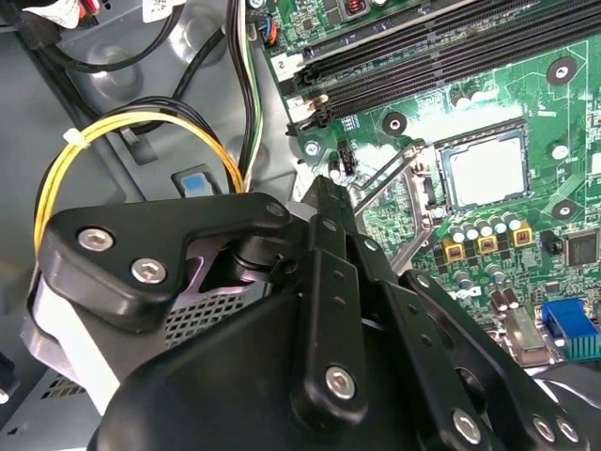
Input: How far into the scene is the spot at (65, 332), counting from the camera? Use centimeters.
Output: 7.2 centimeters
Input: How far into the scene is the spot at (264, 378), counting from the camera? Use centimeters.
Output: 6.7 centimeters
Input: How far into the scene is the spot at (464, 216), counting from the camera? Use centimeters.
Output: 21.0 centimeters
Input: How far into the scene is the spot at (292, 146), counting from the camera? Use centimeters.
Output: 20.8 centimeters
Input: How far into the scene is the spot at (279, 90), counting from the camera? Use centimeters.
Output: 17.2 centimeters
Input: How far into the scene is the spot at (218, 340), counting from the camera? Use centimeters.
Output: 6.9 centimeters
